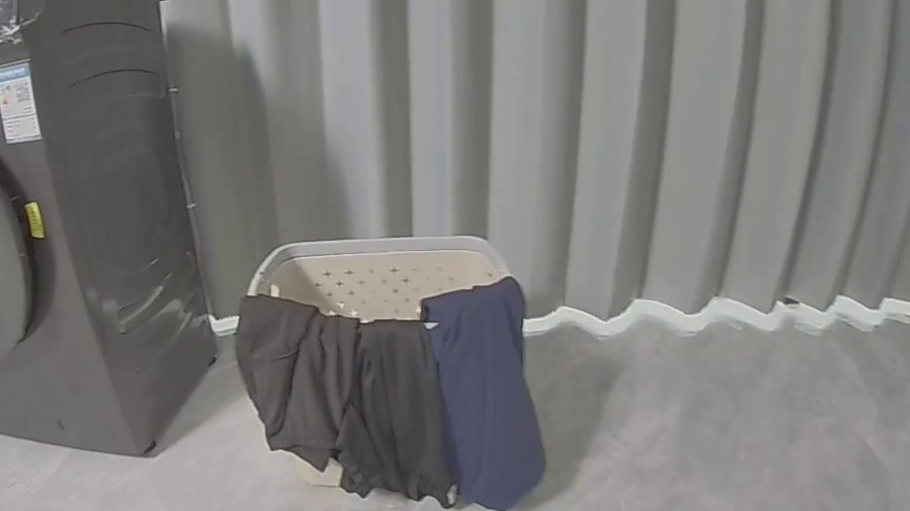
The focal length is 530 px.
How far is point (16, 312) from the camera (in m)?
0.715
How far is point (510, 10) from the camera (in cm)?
107.1
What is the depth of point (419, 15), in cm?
107.5
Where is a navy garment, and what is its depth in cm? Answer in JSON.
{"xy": [495, 440], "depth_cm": 72.6}
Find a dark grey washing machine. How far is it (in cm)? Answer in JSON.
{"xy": [9, 144], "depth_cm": 64.5}
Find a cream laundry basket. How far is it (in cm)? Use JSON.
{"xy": [366, 278], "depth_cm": 95.7}
